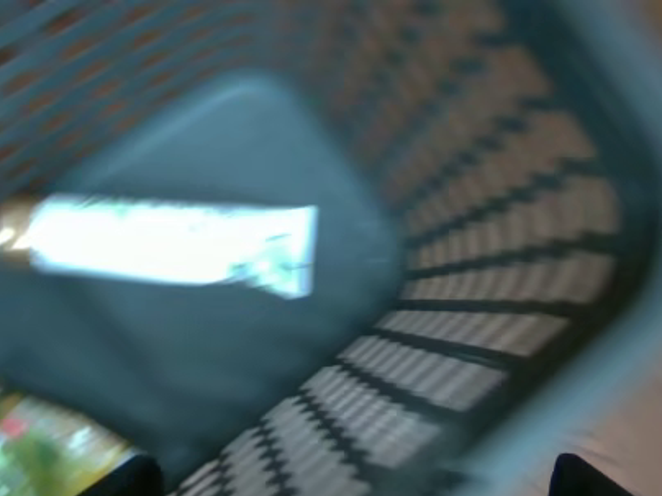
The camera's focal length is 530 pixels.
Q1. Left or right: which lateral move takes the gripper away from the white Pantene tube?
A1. right

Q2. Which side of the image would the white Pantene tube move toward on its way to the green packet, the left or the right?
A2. left

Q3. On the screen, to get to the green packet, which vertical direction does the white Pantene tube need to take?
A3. down

